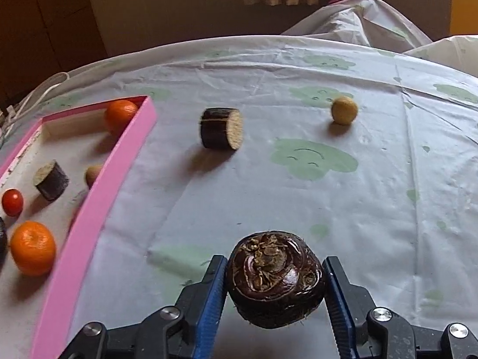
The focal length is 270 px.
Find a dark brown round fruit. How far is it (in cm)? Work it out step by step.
Pixel: (275, 278)
Opposite edges: (232, 298), (316, 256)
Apparent span = √((316 - 232)² + (298 - 256)²) = 94 px
True span ≈ 3.8 cm
Distance = focal length × true span / apparent span = 270 × 3.8 / 94 = 10.9 cm
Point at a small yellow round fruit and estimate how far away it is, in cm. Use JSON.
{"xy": [345, 111], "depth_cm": 22.6}
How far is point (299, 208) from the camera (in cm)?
17.9
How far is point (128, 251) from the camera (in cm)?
16.1
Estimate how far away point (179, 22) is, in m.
1.129
